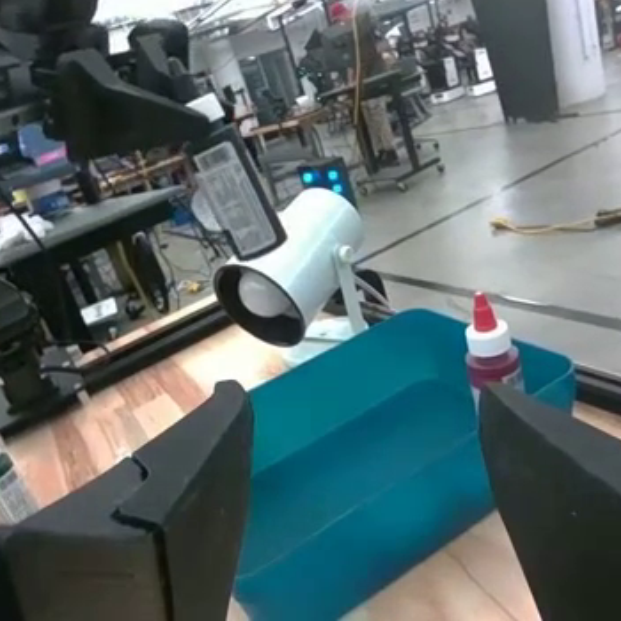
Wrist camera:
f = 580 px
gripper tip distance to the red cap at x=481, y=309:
285 mm
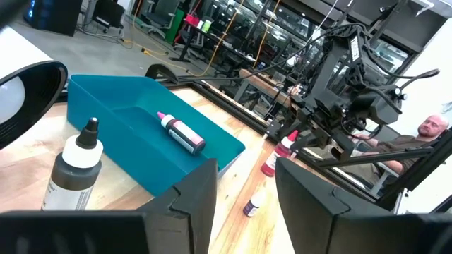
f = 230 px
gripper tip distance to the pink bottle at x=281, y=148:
416 mm
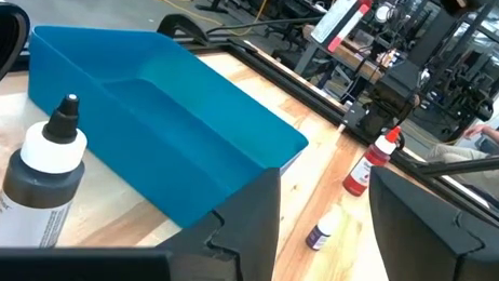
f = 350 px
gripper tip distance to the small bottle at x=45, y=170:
151 mm
